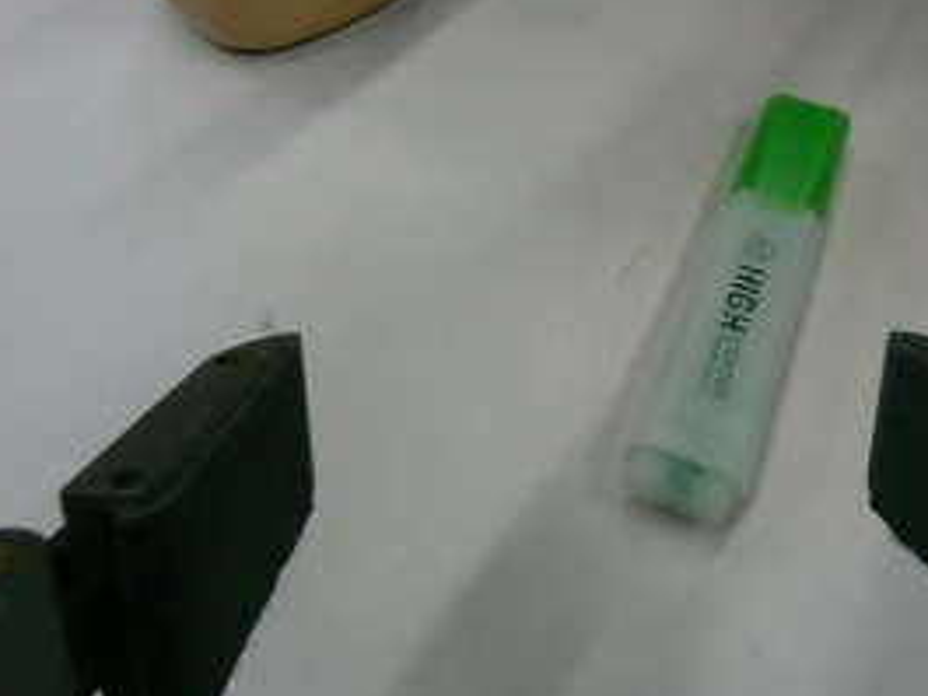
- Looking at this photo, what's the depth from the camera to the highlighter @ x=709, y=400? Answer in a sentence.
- Looking through the camera, the highlighter @ x=709, y=400 is about 152 millimeters away.
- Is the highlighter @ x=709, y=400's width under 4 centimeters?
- yes
